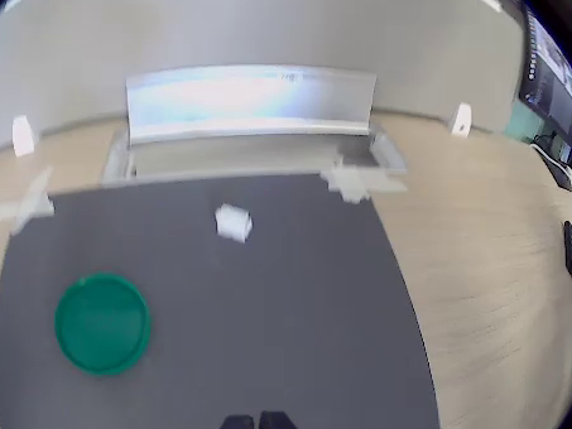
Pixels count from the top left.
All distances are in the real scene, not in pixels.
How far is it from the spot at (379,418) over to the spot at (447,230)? 21.6 cm
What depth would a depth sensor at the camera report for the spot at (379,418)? 20.3 cm
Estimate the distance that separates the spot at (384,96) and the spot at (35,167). 48.4 cm
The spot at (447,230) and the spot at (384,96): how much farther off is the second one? 11.0 cm
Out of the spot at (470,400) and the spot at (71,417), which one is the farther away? The spot at (470,400)
